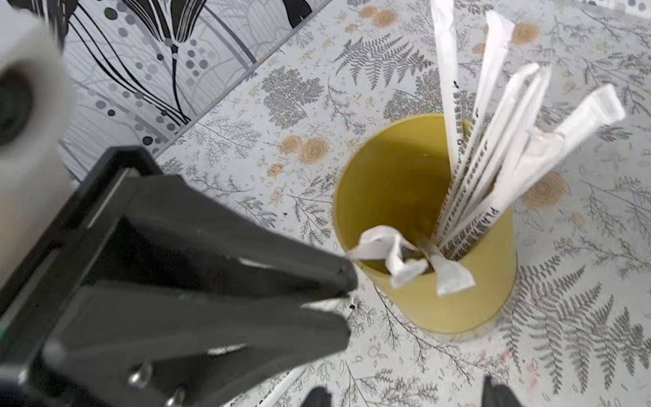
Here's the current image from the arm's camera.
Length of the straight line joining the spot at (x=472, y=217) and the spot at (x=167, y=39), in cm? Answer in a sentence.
The Euclidean distance from the spot at (x=472, y=217) to the spot at (x=167, y=39) measures 59.0 centimetres.
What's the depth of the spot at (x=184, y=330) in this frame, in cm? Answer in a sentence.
Measured from the camera, the spot at (x=184, y=330) is 13.7 centimetres away.
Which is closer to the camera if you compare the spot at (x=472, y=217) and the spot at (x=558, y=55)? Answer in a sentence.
Looking at the spot at (x=472, y=217) and the spot at (x=558, y=55), what sits nearer the lens is the spot at (x=472, y=217).
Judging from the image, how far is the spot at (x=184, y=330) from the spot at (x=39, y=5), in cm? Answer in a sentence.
Measured in 3D, the distance from the spot at (x=184, y=330) to the spot at (x=39, y=5) is 59.9 centimetres.
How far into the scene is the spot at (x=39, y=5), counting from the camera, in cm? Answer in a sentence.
The camera is separated from the spot at (x=39, y=5) by 57.9 centimetres.
